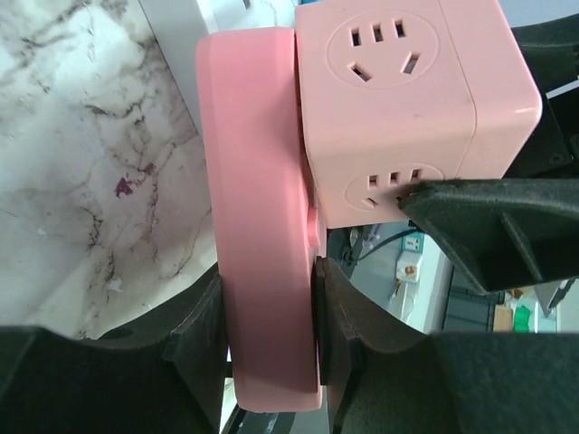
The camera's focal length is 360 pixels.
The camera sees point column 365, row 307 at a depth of 9.2cm.
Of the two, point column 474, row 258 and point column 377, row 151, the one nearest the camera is point column 377, row 151.
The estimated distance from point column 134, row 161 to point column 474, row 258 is 15.7cm.
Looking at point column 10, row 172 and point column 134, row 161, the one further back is point column 134, row 161.
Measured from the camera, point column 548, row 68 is 15.1cm away.
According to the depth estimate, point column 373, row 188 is 11.1cm from the camera.
